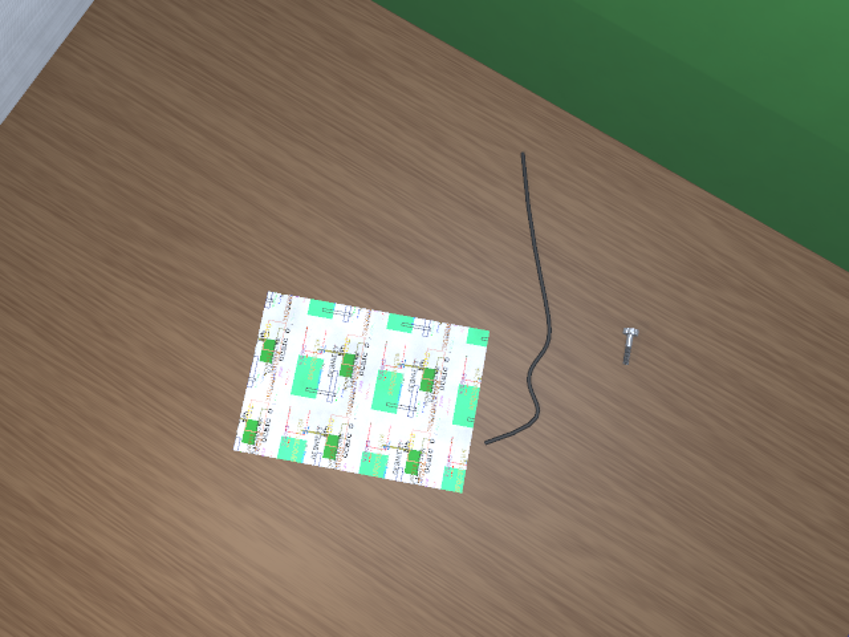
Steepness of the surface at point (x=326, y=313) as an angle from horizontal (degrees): 0°
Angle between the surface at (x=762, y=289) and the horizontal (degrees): 0°
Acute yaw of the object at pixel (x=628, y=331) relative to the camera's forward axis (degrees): 15°
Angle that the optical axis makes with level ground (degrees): 81°
